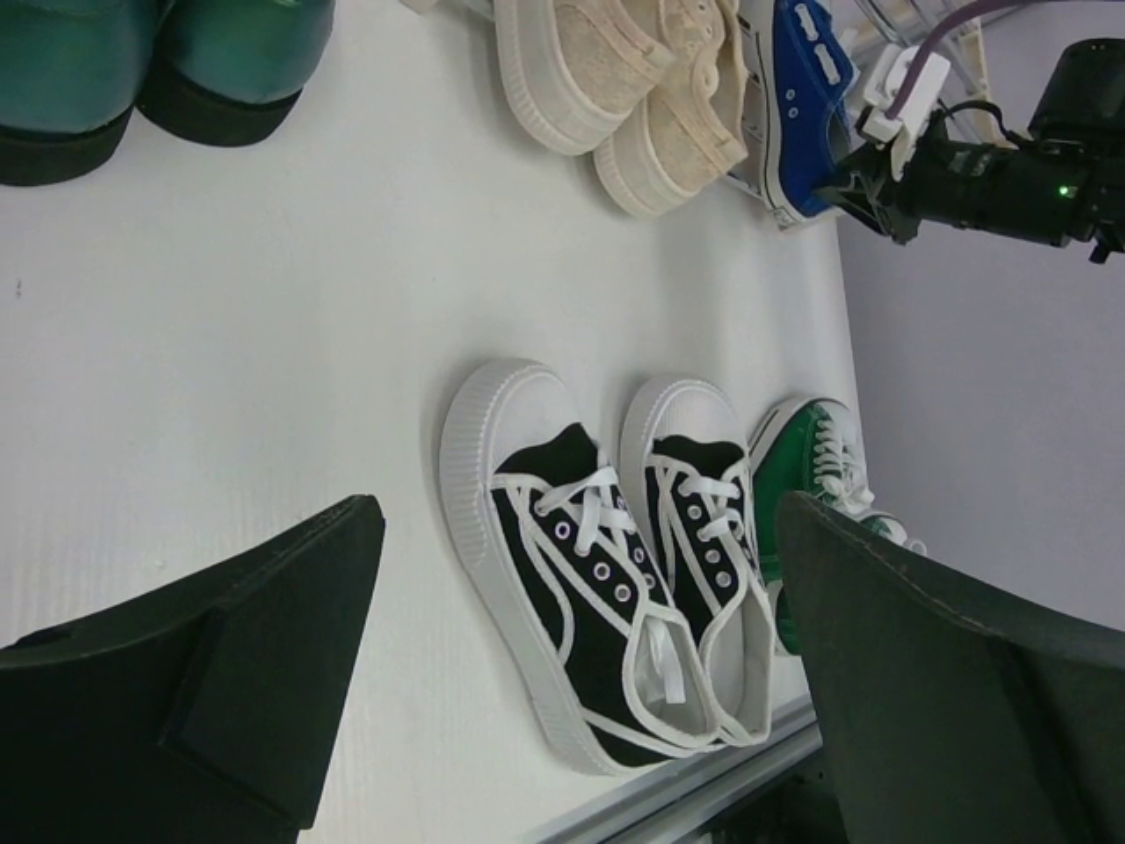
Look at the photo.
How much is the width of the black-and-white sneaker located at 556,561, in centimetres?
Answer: 9.0 centimetres
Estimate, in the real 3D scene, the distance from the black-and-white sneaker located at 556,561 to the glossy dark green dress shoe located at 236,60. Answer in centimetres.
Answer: 26.2 centimetres
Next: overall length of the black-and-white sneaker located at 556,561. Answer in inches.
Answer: 9.1 inches
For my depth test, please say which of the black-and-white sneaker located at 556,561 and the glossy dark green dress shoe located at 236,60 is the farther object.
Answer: The black-and-white sneaker
